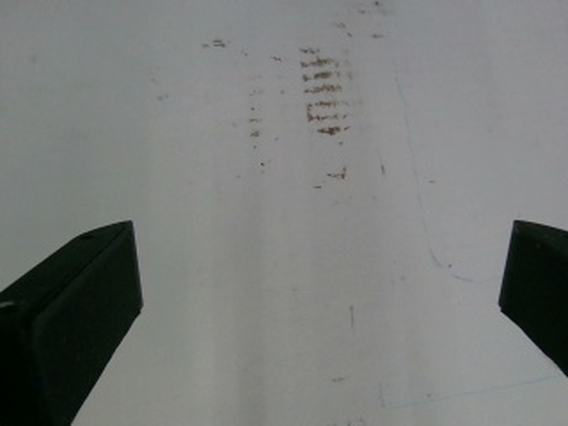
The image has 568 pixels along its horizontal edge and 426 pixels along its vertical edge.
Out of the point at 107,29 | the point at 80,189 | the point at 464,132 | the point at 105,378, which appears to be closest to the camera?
the point at 105,378

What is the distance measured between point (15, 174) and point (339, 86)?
0.744 feet

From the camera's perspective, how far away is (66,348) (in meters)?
0.065

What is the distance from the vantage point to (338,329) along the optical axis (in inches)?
9.86

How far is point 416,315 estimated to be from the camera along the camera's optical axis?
0.262 meters

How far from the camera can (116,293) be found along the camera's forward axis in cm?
8.3

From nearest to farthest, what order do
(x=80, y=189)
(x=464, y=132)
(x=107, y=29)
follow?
1. (x=80, y=189)
2. (x=107, y=29)
3. (x=464, y=132)

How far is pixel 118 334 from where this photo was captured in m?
0.084

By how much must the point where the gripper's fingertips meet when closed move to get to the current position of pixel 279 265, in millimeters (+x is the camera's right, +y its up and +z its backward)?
(-12, -28, -141)

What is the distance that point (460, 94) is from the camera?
0.308 m

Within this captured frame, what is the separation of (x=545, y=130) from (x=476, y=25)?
10.6 centimetres

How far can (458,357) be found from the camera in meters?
0.260

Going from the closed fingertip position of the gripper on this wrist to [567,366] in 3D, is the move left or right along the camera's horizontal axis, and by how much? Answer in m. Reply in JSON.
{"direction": "right", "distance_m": 0.048}

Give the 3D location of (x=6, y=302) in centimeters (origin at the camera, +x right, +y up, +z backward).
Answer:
(-4.4, -1.4, -6.1)

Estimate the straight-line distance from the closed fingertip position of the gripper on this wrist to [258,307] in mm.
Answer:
145

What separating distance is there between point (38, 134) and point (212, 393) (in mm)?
195

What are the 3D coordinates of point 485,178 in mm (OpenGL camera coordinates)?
(155, 27, -295)

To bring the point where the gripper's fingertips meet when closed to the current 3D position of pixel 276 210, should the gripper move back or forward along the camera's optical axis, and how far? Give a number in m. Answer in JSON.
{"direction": "forward", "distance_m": 0.149}

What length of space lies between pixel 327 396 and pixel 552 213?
0.732 ft

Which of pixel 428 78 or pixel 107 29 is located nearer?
pixel 107 29

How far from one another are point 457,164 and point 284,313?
0.566ft

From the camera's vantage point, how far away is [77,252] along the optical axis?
7.8cm

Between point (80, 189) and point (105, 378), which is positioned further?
point (80, 189)

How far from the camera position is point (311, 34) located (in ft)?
0.972

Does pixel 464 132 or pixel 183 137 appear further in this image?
pixel 464 132

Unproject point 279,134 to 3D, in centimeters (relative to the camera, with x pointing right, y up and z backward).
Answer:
(-0.3, 5.6, -27.4)

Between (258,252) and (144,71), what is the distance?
0.486 ft
